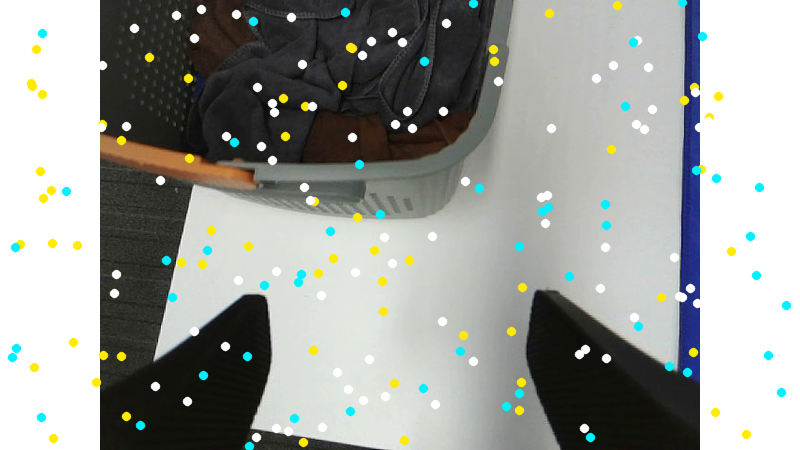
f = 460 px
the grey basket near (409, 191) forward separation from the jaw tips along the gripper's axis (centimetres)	17
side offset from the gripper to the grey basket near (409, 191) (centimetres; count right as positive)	1
